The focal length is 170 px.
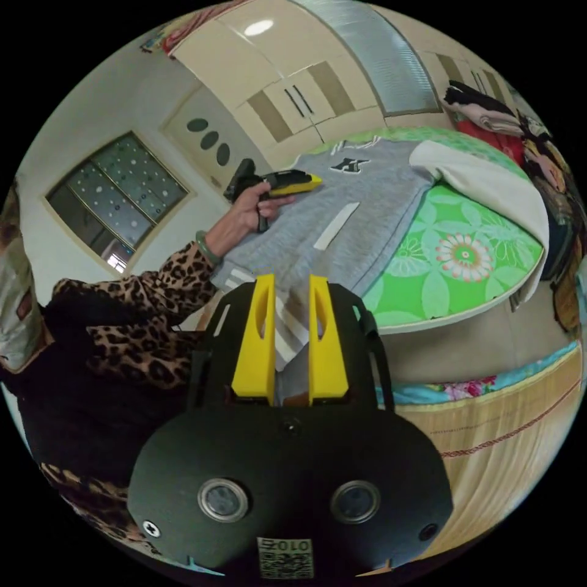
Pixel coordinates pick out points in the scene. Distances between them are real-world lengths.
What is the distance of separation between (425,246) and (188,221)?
2419 millimetres

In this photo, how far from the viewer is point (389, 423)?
44mm

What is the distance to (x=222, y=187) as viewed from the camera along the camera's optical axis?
1955 mm

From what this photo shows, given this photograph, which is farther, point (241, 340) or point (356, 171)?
point (356, 171)

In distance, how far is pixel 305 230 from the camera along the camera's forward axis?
295 mm

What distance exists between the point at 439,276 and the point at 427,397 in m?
0.350

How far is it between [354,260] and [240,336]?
165mm

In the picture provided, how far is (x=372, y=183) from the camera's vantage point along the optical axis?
274 millimetres

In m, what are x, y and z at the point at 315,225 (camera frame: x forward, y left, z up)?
(0.290, -0.039, 0.132)

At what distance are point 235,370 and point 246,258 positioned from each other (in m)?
0.274

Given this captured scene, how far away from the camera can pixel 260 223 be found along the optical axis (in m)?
0.327

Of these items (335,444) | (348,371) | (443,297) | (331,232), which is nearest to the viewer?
(335,444)

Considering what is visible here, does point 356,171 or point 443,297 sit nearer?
point 443,297

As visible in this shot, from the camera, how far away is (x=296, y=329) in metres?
0.174

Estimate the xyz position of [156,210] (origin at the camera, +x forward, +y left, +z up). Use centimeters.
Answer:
(147.2, 163.5, 104.6)

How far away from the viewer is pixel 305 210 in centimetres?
32.3

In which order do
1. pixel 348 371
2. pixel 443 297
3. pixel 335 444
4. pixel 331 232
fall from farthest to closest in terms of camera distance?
pixel 331 232
pixel 443 297
pixel 348 371
pixel 335 444

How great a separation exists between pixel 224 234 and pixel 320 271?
0.233 m

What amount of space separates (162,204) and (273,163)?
1520mm

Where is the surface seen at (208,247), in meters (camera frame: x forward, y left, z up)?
(0.326, 0.180, 0.108)

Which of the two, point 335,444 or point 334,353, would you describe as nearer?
point 335,444

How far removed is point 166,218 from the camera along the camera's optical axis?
1.585m

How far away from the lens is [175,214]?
1.669 metres
